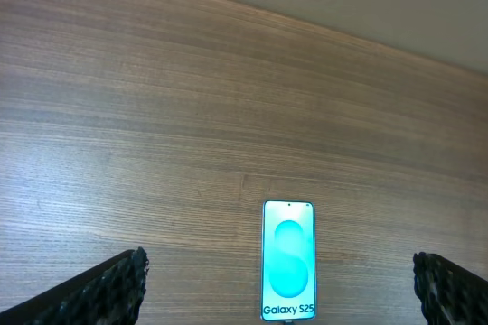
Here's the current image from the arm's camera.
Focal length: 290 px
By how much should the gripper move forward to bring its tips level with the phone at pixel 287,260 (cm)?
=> Still 20.8 centimeters.
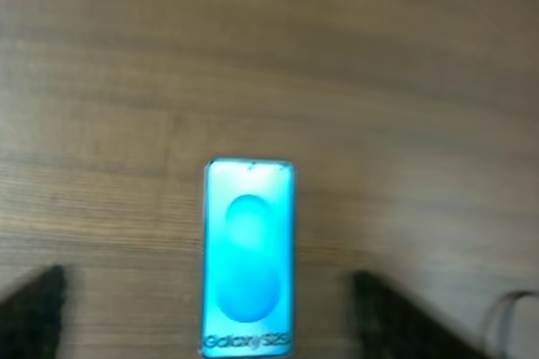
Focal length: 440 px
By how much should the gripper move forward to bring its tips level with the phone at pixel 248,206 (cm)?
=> Still 20.6 centimeters.
